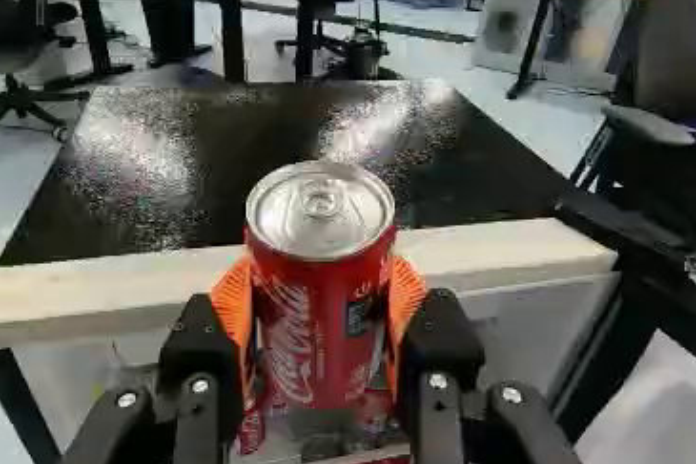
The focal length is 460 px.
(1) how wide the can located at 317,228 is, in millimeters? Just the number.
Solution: 49
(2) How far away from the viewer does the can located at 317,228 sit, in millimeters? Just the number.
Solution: 163
